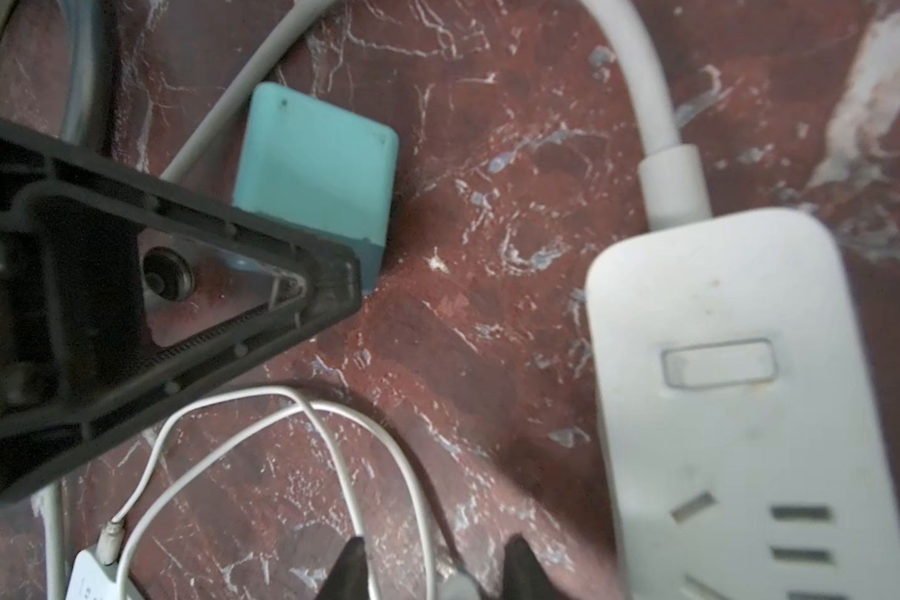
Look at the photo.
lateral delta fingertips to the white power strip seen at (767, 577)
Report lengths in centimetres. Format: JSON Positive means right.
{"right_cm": 5.6}
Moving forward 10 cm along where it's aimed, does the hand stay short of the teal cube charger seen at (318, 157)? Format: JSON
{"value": false}
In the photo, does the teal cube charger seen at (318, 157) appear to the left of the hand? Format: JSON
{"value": true}
